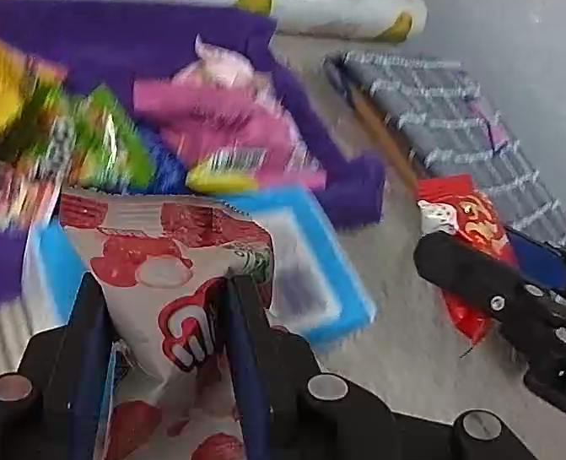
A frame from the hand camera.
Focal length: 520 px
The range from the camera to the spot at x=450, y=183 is 8 inches.
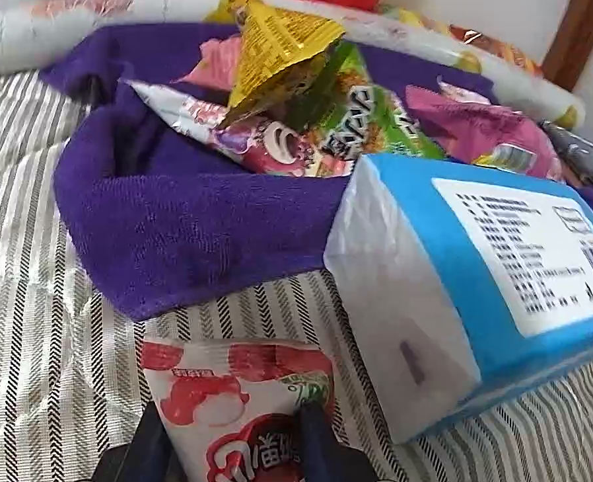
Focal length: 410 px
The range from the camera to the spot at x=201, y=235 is 5 inches.
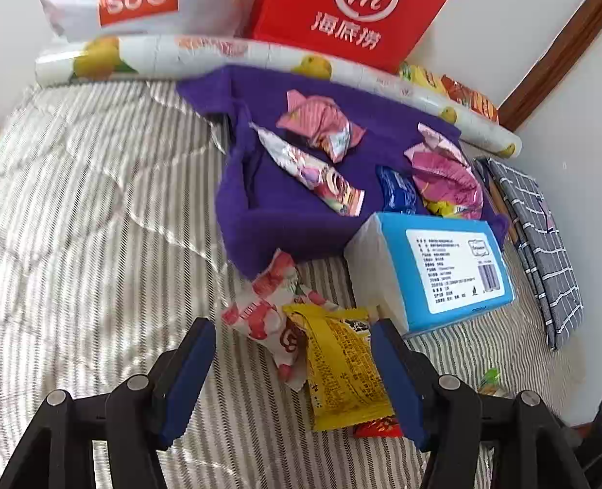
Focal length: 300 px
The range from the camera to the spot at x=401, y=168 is 13 inches.
